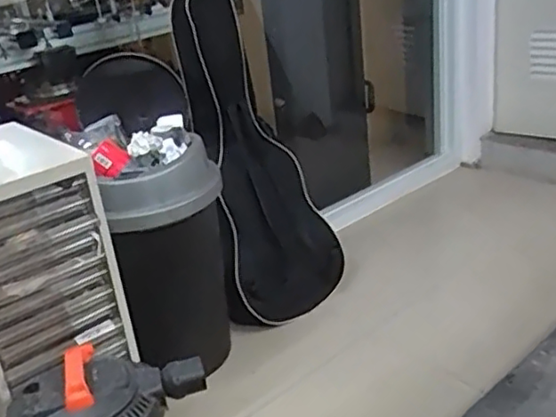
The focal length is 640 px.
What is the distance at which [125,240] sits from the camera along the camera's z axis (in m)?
1.442

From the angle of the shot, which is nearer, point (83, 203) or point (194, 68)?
point (83, 203)

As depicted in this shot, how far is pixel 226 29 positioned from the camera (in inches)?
71.64

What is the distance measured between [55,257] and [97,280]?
102 millimetres

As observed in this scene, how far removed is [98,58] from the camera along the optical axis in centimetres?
174.7

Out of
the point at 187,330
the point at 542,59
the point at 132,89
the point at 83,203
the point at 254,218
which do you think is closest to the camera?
the point at 83,203

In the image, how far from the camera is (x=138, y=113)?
164.1cm

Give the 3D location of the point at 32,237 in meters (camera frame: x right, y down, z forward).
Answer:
(-0.457, 0.055, 1.188)

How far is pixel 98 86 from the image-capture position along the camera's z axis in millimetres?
1679

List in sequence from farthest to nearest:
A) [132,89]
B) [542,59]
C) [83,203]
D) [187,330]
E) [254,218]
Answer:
1. [542,59]
2. [254,218]
3. [132,89]
4. [187,330]
5. [83,203]

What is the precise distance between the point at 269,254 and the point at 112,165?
0.569m

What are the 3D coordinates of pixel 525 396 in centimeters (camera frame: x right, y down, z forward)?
(16.3, 12.4, 42.5)

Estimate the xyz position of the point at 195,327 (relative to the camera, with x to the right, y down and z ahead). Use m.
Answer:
(-0.194, 0.280, 1.505)

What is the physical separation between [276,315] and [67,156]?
70.3 centimetres

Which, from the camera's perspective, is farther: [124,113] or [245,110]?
[245,110]

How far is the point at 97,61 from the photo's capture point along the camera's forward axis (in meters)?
1.731

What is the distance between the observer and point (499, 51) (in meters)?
2.759

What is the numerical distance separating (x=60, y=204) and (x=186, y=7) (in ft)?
2.558

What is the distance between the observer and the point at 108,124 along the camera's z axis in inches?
63.83

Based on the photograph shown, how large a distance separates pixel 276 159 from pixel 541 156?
118.7 cm

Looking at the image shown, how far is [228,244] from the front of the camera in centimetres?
180.3

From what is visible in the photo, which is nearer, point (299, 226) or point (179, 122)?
point (179, 122)

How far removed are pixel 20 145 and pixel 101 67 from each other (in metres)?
0.353
